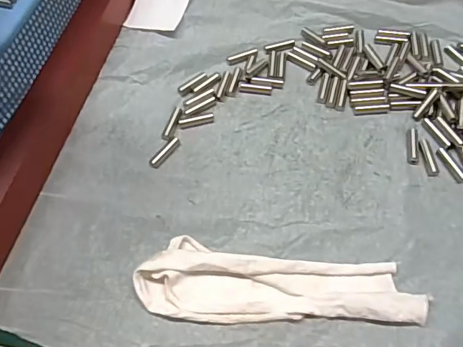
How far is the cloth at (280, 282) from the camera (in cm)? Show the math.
Endpoints: (133, 270), (428, 309)
Physical size ≈ 18.7 cm
Apparent size = sqrt((428 - 133)^2 + (309 - 270)^2) = 298 px
Focal length ≈ 430 px
Depth = focal length * physical size / apparent size = 430 * 18.7 / 298 = 27.0 cm
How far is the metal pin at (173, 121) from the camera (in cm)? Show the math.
Endpoints: (178, 106), (166, 141)
Physical size ≈ 3.0 cm
Apparent size = sqrt((178 - 166)^2 + (141 - 106)^2) = 37 px
Depth = focal length * physical size / apparent size = 430 * 3.0 / 37 = 34.9 cm
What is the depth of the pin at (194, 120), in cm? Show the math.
Endpoints: (178, 125), (214, 117)
Physical size ≈ 3.0 cm
Apparent size = sqrt((214 - 178)^2 + (125 - 117)^2) = 37 px
Depth = focal length * physical size / apparent size = 430 * 3.0 / 37 = 34.9 cm
